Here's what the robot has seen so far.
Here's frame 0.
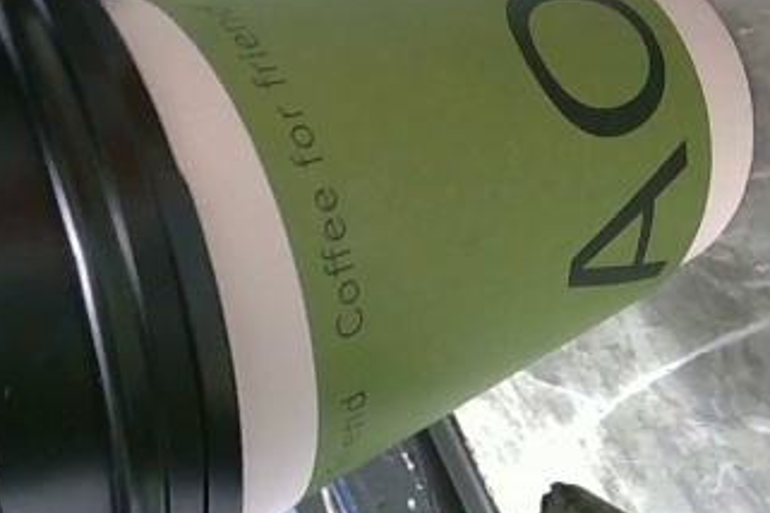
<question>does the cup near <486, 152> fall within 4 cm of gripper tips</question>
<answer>No</answer>
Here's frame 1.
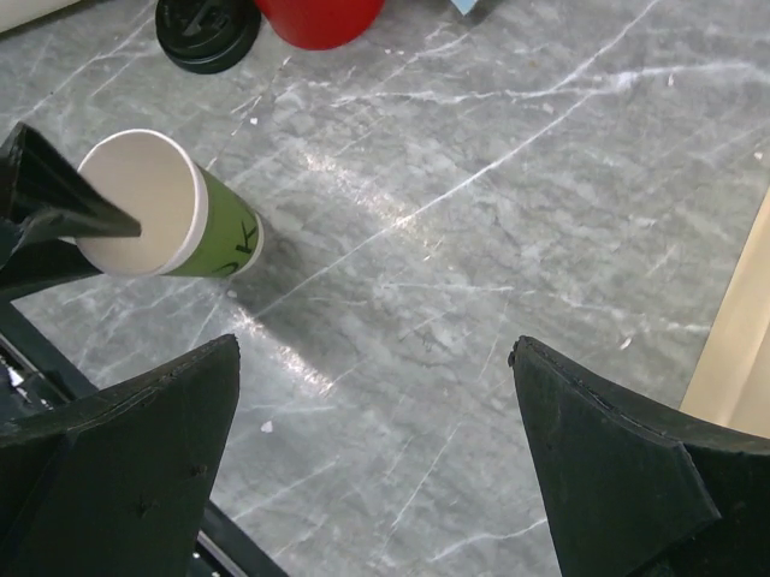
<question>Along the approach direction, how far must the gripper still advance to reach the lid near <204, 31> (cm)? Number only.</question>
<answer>31.8</answer>
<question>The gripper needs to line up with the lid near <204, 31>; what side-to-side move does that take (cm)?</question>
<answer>left by 15.0</answer>
